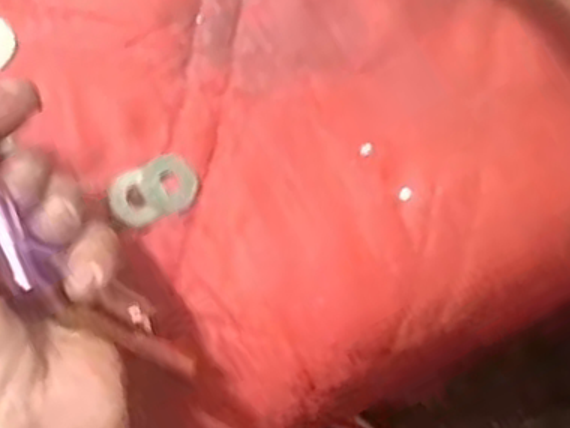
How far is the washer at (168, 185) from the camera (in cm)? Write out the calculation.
Opposite edges: (169, 154), (169, 216)
Real size ≈ 2.3 cm
Size in pixels = 216 - 154 = 62 px
Focal length ≈ 1000 px
Depth = focal length * real size / size in pixels = 1000 * 2.3 / 62 = 37.1 cm
